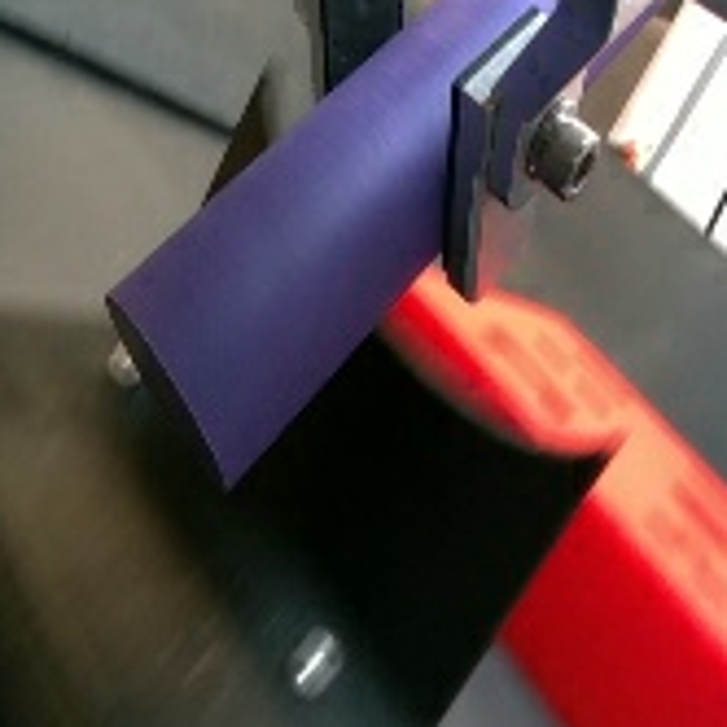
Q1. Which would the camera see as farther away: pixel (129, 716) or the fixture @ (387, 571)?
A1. fixture @ (387, 571)

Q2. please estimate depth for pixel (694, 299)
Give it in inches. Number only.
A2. 20.9

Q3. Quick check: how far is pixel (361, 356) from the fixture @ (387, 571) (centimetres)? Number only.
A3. 3.9

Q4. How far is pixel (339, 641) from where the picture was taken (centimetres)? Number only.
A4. 16.2

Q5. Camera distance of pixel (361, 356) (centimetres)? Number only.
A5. 17.0

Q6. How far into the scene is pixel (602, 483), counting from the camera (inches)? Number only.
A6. 8.8

